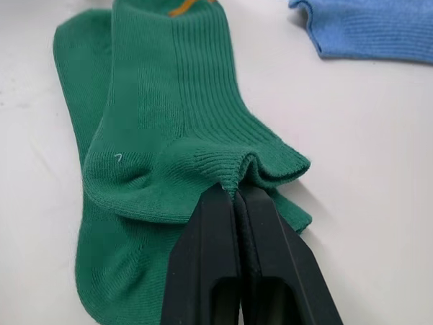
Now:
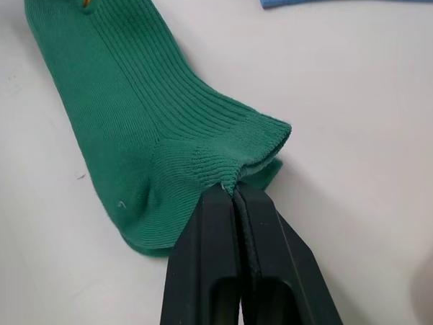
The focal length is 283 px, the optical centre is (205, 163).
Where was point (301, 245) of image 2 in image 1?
on the gripper
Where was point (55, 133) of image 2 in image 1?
[49, 177]
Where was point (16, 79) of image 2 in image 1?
[4, 96]
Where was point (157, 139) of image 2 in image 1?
moved
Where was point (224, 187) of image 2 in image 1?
on the gripper
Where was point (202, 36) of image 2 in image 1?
[249, 78]
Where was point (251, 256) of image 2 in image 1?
on the gripper
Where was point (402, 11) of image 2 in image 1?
out of view
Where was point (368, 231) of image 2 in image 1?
out of view
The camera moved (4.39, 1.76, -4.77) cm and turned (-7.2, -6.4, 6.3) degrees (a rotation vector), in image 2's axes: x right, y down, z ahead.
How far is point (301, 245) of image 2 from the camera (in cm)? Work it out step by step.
In image 1: it moves with the camera, so can't triangulate
Depth ≈ 6.5 cm
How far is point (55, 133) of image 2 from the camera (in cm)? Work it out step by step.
In image 1: (49, 177)
Lens distortion: small
Without the rotation = (49, 177) rotated by (7.2, 6.4, -6.3) degrees = (89, 156)
Shift in x = 89 - 55 = 34 px
Pixels from centre = 89 - 205 = -116 px
Depth = (focal length * move right - pixels from centre * move ahead) / shift = (283 * 4.39 - (-116) * (-4.77)) / 34 = (1242.37 - 553.32) / 34 = 689.05 / 34 = 20.3 cm
